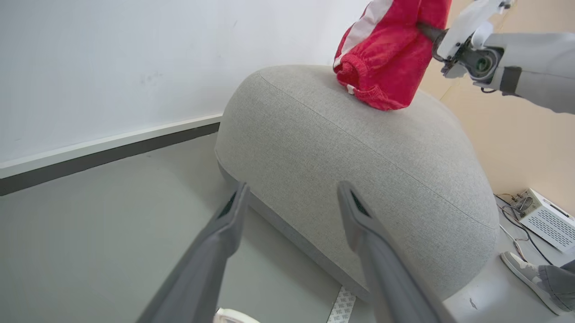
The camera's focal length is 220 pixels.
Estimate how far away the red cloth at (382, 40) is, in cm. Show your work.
Actual size ~ 15.1 cm
Opposite edges: (351, 26), (429, 61)
Size in pixels = sqrt((429 - 351)**2 + (61 - 26)**2) = 85 px
Depth = focal length * actual size / size in pixels = 220 * 15.1 / 85 = 39.1 cm
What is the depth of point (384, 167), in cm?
34.2
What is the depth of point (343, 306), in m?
0.473
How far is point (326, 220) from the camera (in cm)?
39.5
